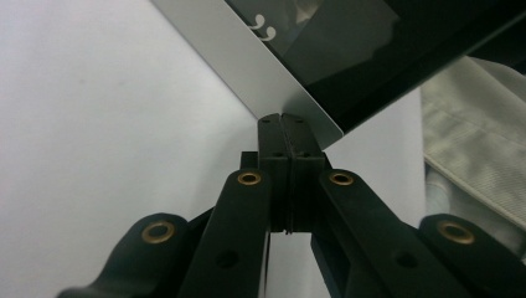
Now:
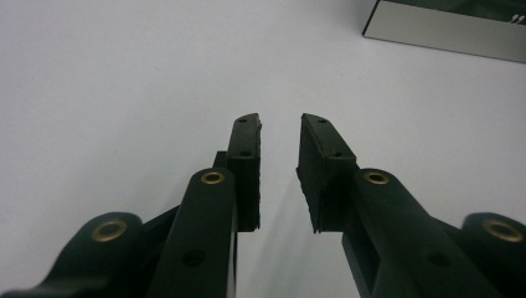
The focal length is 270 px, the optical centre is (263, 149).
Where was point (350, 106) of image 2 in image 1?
[98, 154]
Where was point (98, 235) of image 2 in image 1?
on the gripper
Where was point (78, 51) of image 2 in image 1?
out of view
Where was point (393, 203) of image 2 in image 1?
on the gripper
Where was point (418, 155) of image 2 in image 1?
hidden
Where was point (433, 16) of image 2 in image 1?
out of view
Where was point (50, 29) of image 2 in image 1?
out of view
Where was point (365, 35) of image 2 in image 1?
out of view
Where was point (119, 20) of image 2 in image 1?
out of view
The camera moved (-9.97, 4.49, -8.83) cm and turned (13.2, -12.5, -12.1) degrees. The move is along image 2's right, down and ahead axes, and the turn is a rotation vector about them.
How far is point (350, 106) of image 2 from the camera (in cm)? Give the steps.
Same point in image 1: (98, 154)
Lens distortion: small
Without the rotation = (98, 154) rotated by (-13.2, 12.5, 12.1) degrees = (164, 187)
Disparity in x = 164 - 350 = -186 px
Pixels from centre = 164 - 263 = -99 px
Depth = (focal length · move right - pixels from centre · move ahead) / disparity = (270 · (-9.97) - (-99) · (-8.83)) / (-186) = (-2691.9 - 874.17) / (-186) = -3566.07 / (-186) = 19.2 cm
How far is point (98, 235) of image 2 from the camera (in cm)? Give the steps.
Same point in image 1: it moves with the camera, so can't triangulate
Depth by eye ≈ 5.7 cm
